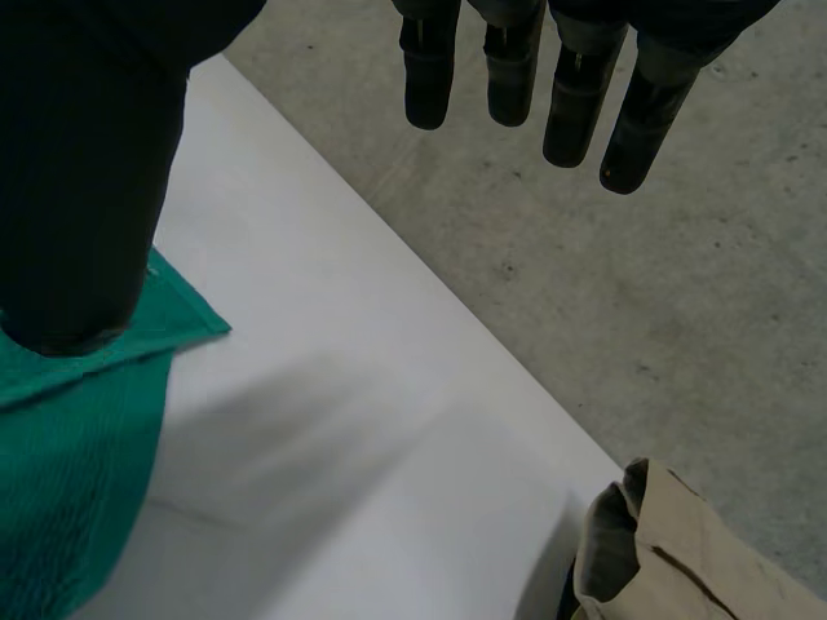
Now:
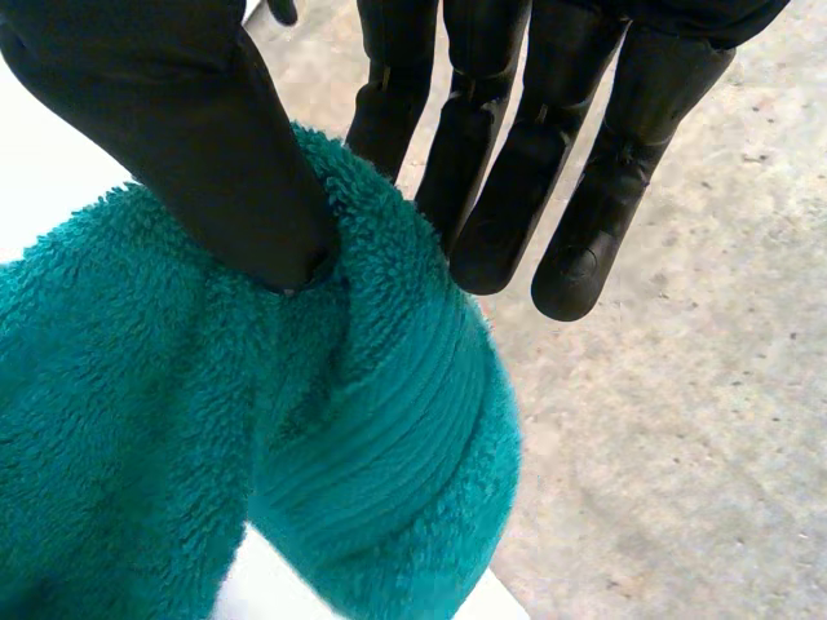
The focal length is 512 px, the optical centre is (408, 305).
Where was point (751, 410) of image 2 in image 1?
[804, 186]
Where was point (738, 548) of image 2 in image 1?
[772, 325]
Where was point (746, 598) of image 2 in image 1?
[774, 370]
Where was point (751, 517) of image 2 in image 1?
[789, 294]
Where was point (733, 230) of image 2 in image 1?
out of view
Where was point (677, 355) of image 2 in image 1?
[727, 136]
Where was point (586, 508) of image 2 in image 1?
[620, 299]
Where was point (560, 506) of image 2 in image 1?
[593, 300]
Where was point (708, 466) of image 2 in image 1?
[751, 248]
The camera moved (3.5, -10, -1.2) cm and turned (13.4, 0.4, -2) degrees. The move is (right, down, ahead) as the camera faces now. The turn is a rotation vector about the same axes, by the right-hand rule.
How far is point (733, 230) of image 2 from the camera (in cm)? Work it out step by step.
Same point in image 1: out of view, so can't triangulate
Depth: about 57.5 cm
